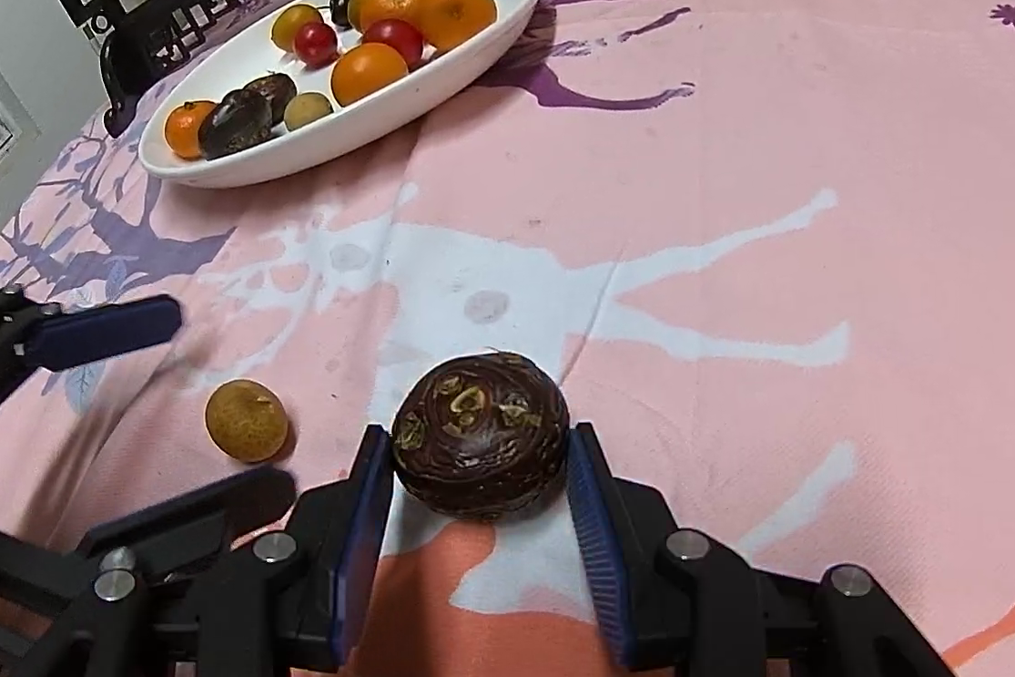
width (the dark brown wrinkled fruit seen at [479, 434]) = 37 millimetres.
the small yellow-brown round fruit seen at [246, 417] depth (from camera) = 147 millimetres.
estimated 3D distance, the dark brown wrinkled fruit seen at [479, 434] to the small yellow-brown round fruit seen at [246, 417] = 75 millimetres.
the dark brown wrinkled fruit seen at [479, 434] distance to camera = 113 millimetres.
